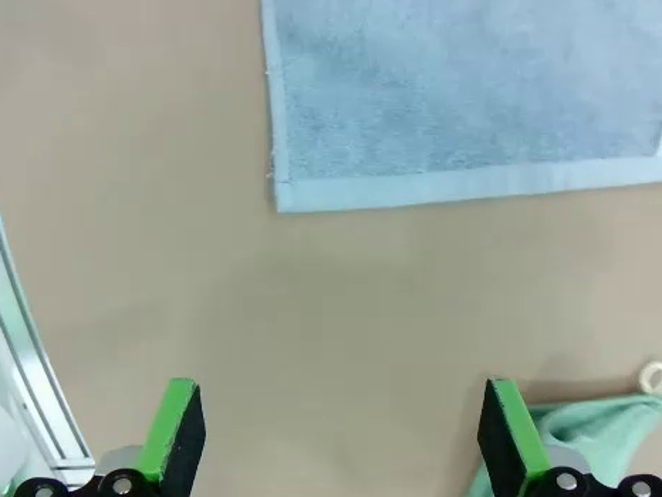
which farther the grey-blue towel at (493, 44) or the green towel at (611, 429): the green towel
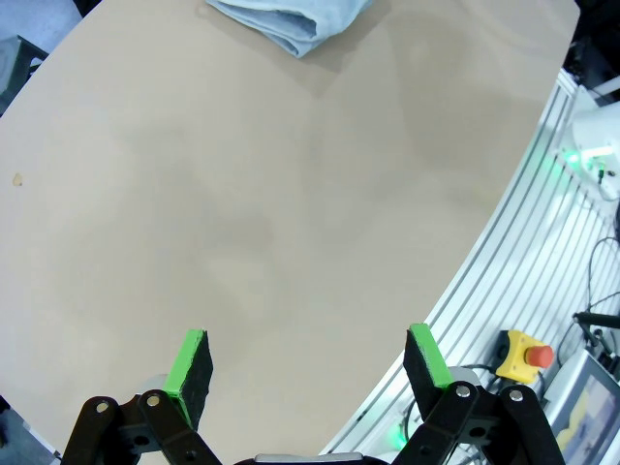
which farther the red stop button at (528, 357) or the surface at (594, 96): the surface at (594, 96)
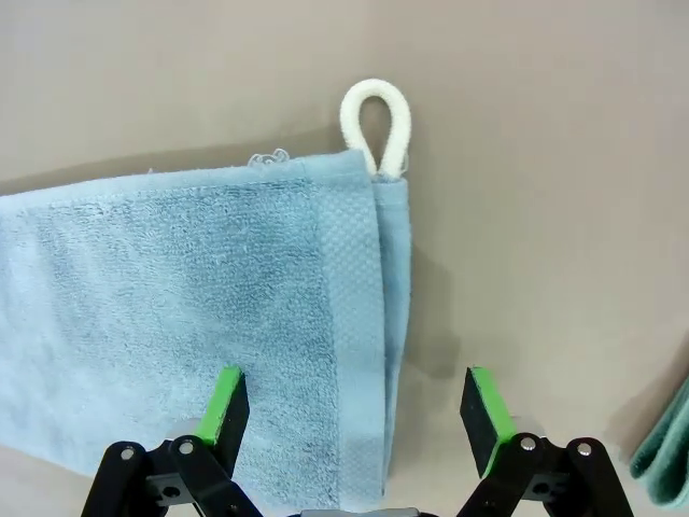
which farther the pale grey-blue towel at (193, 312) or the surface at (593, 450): the pale grey-blue towel at (193, 312)
